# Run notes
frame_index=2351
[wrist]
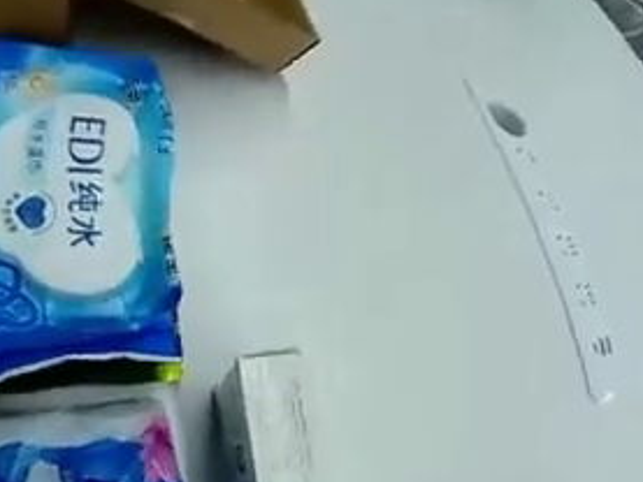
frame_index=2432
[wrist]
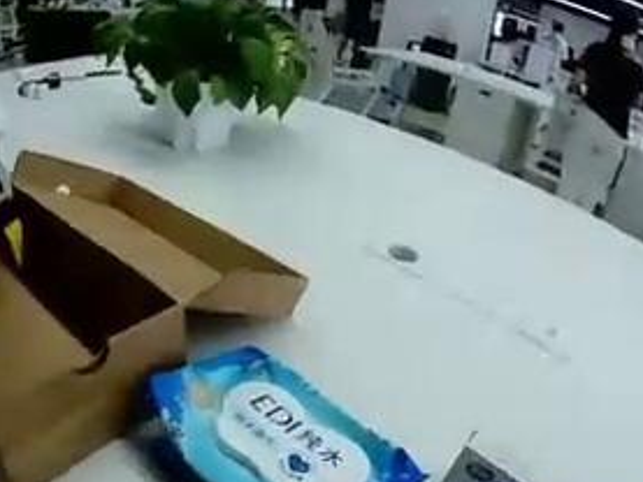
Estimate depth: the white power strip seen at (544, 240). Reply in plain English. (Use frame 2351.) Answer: The depth of the white power strip seen at (544, 240) is 35.8 cm.
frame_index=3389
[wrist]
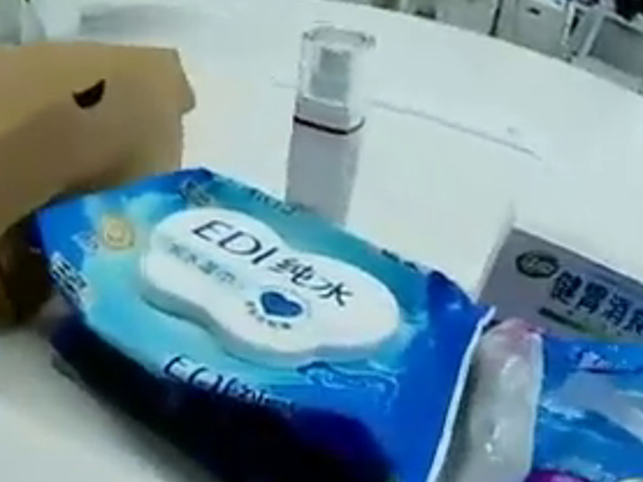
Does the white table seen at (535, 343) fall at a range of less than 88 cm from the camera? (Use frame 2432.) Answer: yes
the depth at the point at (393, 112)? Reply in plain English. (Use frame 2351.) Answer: Looking through the camera, the point at (393, 112) is about 35.9 cm away.
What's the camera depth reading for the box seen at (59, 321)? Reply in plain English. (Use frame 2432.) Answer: The estimated depth of the box seen at (59, 321) from the camera is 39.8 cm.
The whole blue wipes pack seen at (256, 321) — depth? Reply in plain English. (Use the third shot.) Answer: Along the camera's viewing axis, the whole blue wipes pack seen at (256, 321) is 16.2 cm out.
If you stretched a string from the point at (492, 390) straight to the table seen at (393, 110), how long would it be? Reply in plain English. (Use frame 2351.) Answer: Straight-line distance, the point at (492, 390) to the table seen at (393, 110): 21.2 cm.
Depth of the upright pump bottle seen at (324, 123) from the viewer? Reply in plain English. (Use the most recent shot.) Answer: The upright pump bottle seen at (324, 123) appears at a camera distance of 20.5 cm.
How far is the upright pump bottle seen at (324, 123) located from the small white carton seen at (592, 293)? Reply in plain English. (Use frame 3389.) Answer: The estimated distance from the small white carton seen at (592, 293) to the upright pump bottle seen at (324, 123) is 14.1 cm.
